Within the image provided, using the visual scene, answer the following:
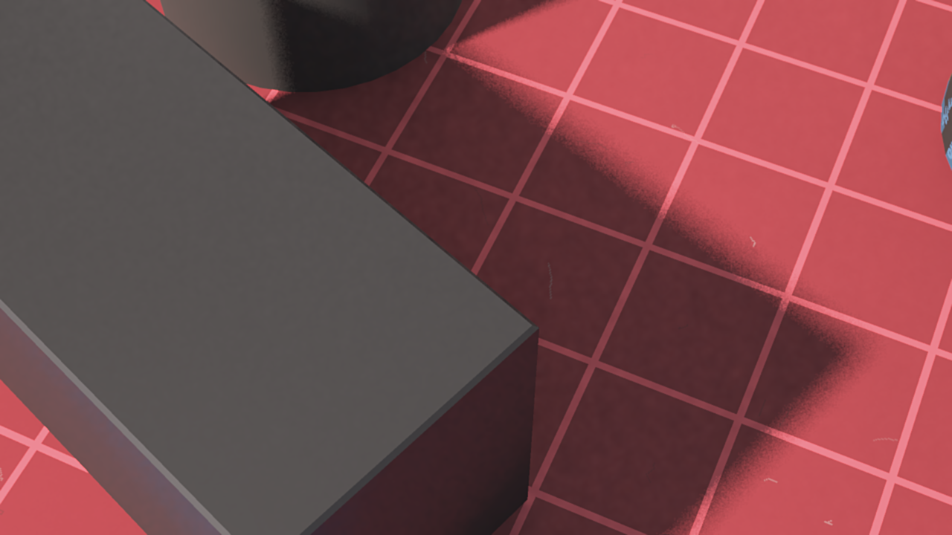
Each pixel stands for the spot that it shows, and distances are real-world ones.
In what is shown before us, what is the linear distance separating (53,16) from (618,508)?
0.140 m

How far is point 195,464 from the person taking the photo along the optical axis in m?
0.209

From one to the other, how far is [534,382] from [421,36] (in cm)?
12.5

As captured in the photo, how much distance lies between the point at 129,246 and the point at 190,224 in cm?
1.0

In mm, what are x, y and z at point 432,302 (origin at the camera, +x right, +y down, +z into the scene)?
(-7, 6, 223)

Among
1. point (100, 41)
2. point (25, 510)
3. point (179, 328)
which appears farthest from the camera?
point (25, 510)

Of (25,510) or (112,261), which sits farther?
(25,510)

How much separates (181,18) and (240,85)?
9.2 cm

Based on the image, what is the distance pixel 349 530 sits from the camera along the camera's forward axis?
0.704 feet

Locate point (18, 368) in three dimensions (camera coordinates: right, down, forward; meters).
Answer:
(-0.082, 0.018, 0.256)

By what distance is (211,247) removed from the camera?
22.9cm

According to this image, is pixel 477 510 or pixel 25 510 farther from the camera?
pixel 25 510

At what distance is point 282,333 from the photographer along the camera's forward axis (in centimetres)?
22.0

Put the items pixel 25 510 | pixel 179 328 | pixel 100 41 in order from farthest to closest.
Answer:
pixel 25 510 > pixel 100 41 > pixel 179 328

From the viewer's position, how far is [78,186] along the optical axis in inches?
9.27

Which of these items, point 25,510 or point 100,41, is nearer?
point 100,41

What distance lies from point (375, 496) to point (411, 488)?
0.011 metres

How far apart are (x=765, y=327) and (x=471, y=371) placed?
0.103 metres

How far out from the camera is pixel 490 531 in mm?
273

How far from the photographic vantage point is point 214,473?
208 mm

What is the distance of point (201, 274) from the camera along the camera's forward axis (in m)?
0.226

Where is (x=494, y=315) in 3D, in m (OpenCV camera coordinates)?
(0.003, 0.007, 0.222)

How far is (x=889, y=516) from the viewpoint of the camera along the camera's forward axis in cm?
27.7
